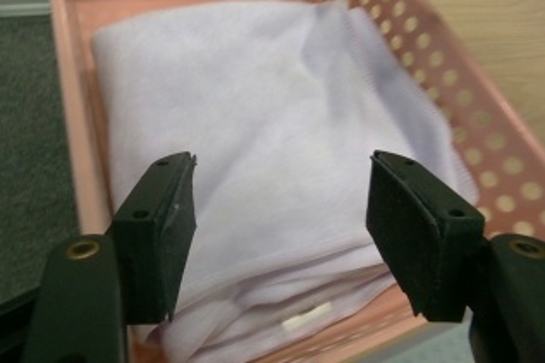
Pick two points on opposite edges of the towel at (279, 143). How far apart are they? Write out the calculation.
Physical size ≈ 19.1 cm
Endpoints: (239, 0), (330, 321)
Size in pixels = √((330 − 239)² + (321 − 0)²) = 334 px
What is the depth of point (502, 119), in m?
0.198
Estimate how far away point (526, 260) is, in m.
0.062
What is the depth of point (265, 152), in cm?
19.0
